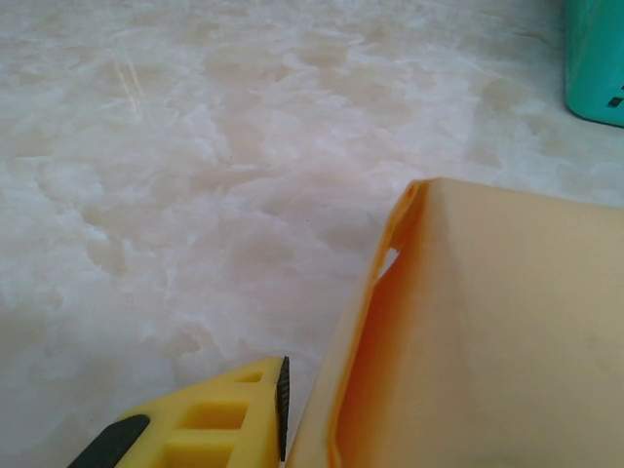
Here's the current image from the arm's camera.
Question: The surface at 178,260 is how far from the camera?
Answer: around 18.6 centimeters

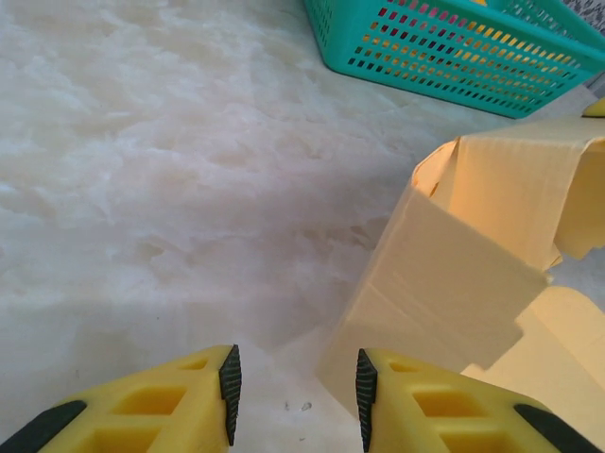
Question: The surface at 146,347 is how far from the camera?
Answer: around 16.5 centimeters

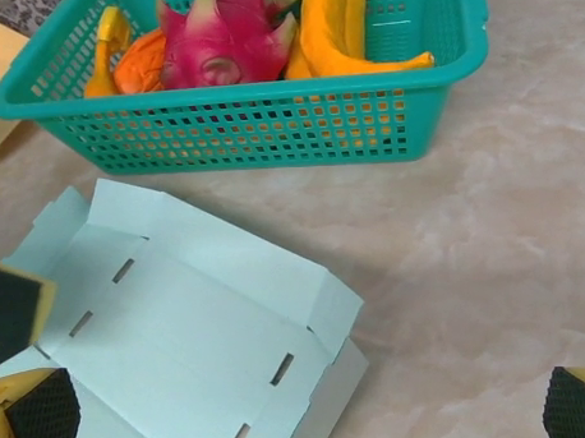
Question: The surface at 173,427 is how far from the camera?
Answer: around 28.5 centimeters

